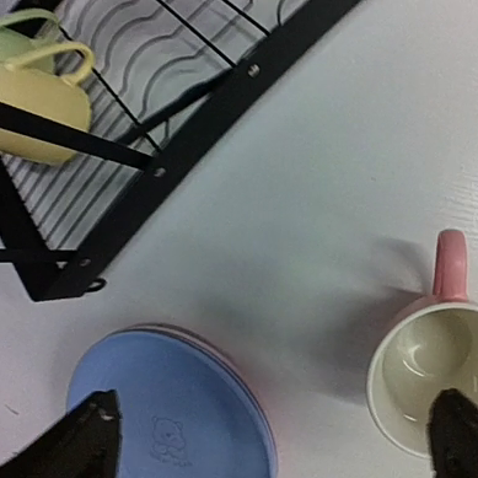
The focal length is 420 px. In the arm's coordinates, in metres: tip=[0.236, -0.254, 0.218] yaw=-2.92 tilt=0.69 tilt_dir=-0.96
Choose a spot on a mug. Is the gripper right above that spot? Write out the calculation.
Mug: pixel (444, 343)
Where the gripper would land: (362, 329)
Error right in the picture ≈ 0.058 m
Error up in the picture ≈ -0.010 m
Picture right, in the arm's axes = (cos(yaw), sin(yaw)) = (cos(-2.92), sin(-2.92)) = (-0.976, -0.220)
Picture up, in the arm's axes = (-sin(yaw), cos(yaw)) = (0.220, -0.976)
Move = error right * picture right + error up * picture up = 0.058 * (-0.976, -0.220) + (-0.010) * (0.220, -0.976) = (-0.059, -0.003) m
Target = tip + move = (0.236, -0.254) + (-0.059, -0.003) = (0.177, -0.257) m
Distance to move = sqrt((-0.059)^2 + (-0.003)^2) = 0.059 m
Lined up (within 0.02 m)? 0.059 >= 0.02, so no
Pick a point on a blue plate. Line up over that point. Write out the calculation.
Blue plate: pixel (195, 439)
Where the gripper would land: (362, 329)
Error right in the picture ≈ -0.126 m
Error up in the picture ≈ -0.095 m
Picture right, in the arm's axes = (cos(yaw), sin(yaw)) = (cos(-2.92), sin(-2.92)) = (-0.976, -0.220)
Picture up, in the arm's axes = (-sin(yaw), cos(yaw)) = (0.220, -0.976)
Move = error right * picture right + error up * picture up = -0.126 * (-0.976, -0.220) + (-0.095) * (0.220, -0.976) = (0.102, 0.120) m
Target = tip + move = (0.236, -0.254) + (0.102, 0.120) = (0.338, -0.134) m
Distance to move = sqrt(0.102^2 + 0.120^2) = 0.157 m
Already lined up (within 0.02 m)? 0.157 >= 0.02, so no
